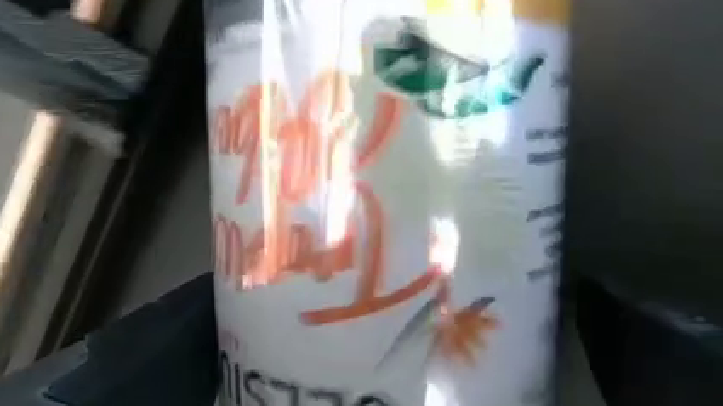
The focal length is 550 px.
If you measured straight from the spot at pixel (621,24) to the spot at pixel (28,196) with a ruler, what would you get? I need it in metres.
0.141 meters
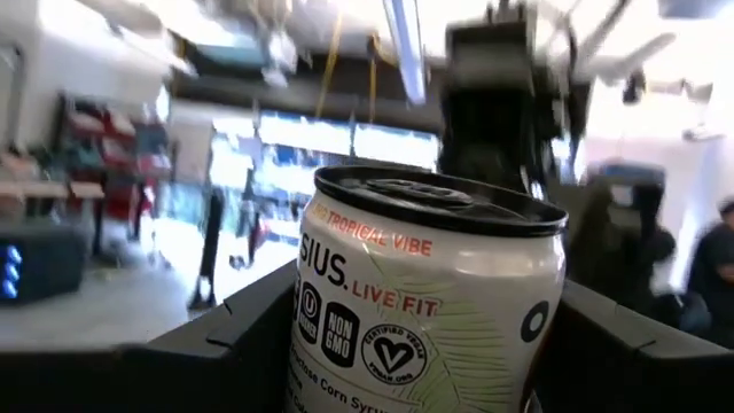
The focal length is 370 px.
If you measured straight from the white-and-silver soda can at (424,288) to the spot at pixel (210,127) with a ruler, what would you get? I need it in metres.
4.763 meters
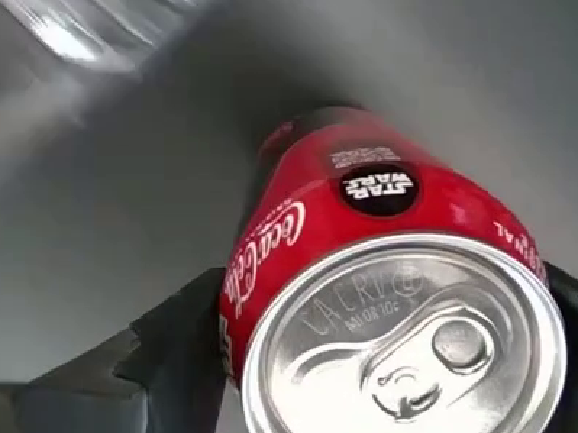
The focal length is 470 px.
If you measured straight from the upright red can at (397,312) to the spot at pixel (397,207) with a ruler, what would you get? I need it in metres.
0.017 meters
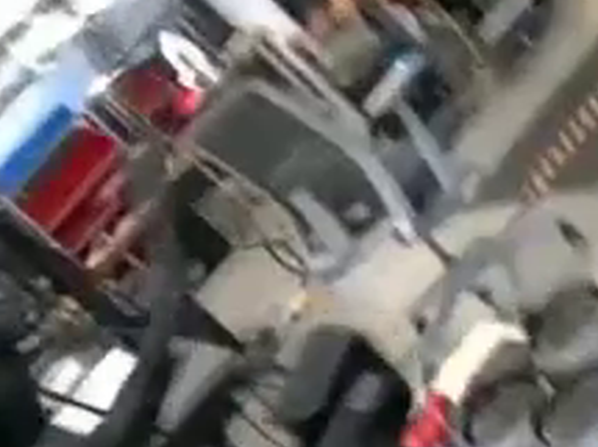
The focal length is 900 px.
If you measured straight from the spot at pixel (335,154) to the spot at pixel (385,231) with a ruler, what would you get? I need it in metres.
0.285 meters
